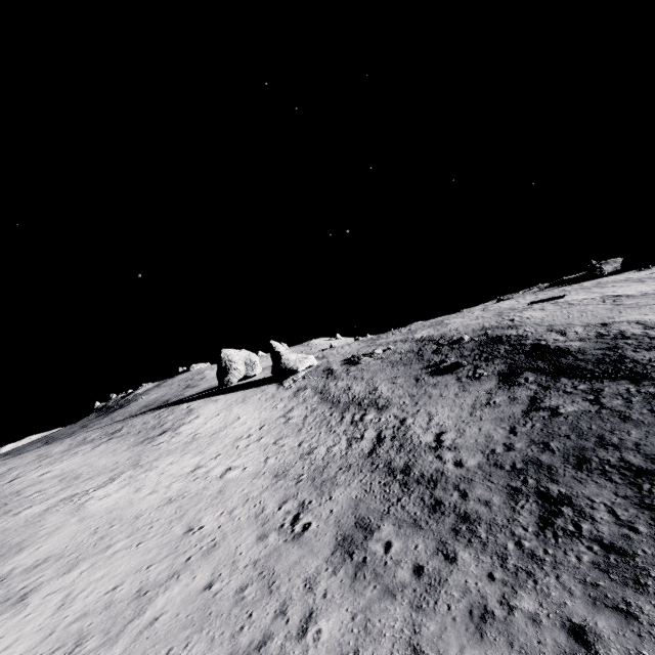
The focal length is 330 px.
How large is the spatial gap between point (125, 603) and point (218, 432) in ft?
71.1

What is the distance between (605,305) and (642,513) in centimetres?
3579

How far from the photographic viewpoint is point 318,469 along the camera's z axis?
69.5 ft

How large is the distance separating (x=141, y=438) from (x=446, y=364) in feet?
109

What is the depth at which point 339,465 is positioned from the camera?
20953 mm

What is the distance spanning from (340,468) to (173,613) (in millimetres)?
11412

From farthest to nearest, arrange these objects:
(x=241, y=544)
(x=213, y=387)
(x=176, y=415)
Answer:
(x=213, y=387) > (x=176, y=415) > (x=241, y=544)

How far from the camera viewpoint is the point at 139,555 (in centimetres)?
1488

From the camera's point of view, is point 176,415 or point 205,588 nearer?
point 205,588

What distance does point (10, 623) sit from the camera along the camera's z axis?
454 inches

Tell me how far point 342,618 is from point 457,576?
10.9ft

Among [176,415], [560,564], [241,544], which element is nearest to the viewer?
[560,564]

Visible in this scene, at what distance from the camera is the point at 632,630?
6188mm

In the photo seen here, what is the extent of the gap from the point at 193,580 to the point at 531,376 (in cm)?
2465

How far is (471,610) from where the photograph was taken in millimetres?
7797

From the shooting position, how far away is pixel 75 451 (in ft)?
113

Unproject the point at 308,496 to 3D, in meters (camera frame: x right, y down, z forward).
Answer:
(-1.01, 9.05, 17.50)

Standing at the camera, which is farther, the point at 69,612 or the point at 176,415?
the point at 176,415

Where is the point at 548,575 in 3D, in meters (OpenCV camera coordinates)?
(5.46, 6.14, 8.10)

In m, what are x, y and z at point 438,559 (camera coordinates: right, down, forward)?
(3.38, 7.05, 9.96)

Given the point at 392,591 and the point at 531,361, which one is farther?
the point at 531,361

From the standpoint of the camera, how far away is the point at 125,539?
16.5m

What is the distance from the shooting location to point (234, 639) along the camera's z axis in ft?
29.3
